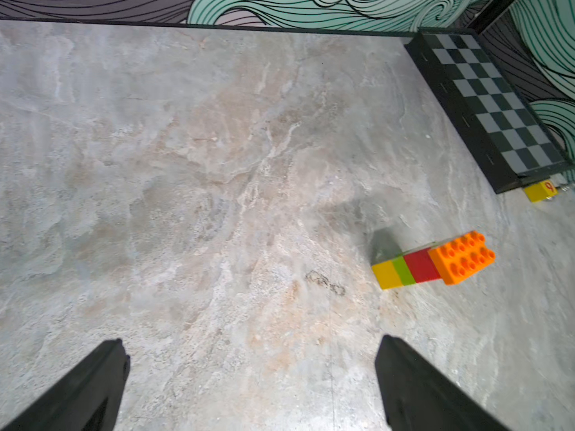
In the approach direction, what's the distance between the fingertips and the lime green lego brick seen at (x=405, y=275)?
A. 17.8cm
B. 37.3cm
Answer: A
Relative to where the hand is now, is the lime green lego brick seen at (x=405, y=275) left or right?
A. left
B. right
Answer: B
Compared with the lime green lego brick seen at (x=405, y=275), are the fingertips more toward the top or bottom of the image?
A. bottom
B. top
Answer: A
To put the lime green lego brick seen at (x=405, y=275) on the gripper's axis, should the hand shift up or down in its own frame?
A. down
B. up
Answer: A
